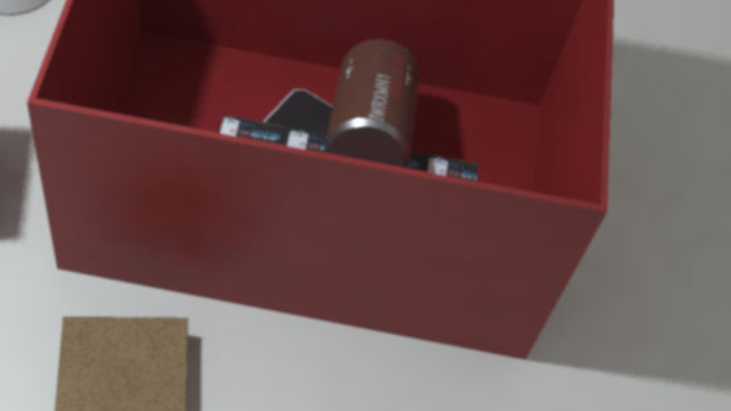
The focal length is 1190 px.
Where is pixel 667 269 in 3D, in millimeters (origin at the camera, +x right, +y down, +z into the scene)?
(252, 54, 1015)

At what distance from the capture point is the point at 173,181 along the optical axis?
0.811 metres

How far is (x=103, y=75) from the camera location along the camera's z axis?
0.955 meters

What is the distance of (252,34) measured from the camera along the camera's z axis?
1.062 m

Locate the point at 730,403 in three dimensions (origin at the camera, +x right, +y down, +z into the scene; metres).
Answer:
(0.285, 0.155, 0.955)

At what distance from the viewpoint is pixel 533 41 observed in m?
1.021

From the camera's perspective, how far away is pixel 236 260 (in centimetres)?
88.8

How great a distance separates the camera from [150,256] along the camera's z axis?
35.53 inches

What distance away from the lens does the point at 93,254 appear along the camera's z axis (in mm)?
912

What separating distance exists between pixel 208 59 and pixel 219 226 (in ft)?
0.880

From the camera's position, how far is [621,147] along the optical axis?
42.50 inches

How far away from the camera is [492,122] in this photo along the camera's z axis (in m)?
1.073

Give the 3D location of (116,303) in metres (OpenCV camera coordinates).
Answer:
(-0.197, 0.078, 0.932)
